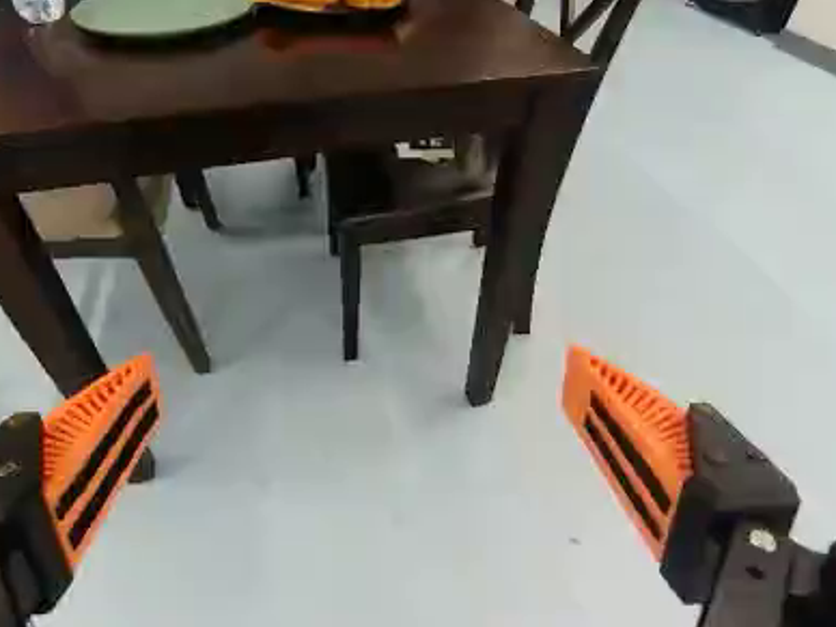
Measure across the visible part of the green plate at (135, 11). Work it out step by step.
Actual span: about 24.9 cm
Edges: (72, 15), (252, 4)
Apparent span = sqrt((252 - 72)^2 + (15 - 4)^2) = 180 px
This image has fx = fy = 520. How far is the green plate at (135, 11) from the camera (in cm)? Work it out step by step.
Depth = focal length * actual span / apparent span = 520 * 24.9 / 180 = 71.9 cm
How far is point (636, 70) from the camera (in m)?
2.460
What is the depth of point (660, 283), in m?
1.352
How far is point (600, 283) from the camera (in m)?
1.350
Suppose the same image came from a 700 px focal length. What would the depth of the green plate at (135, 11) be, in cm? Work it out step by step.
Depth = focal length * actual span / apparent span = 700 * 24.9 / 180 = 96.8 cm
